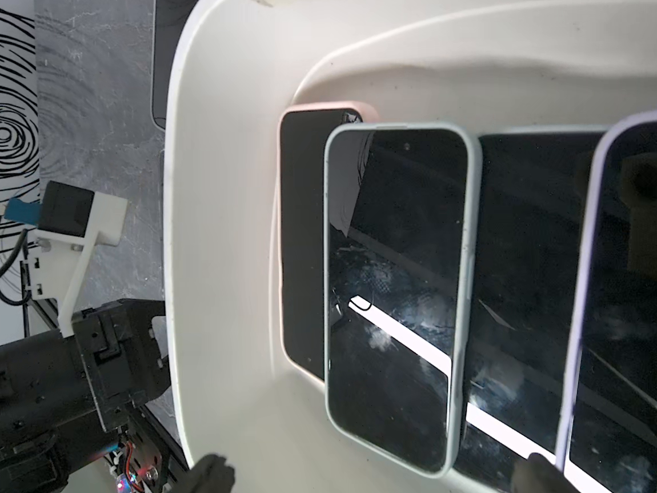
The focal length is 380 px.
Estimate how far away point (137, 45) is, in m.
0.341
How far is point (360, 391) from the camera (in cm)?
19.4
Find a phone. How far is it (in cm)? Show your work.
Pixel: (401, 173)
Opposite edges: (382, 454), (405, 124)
Apparent size = sqrt((405 - 382)^2 + (454 - 124)^2) = 331 px
Actual size: about 14.8 cm
Depth = focal length * actual size / apparent size = 380 * 14.8 / 331 = 17.0 cm
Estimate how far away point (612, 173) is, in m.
0.124
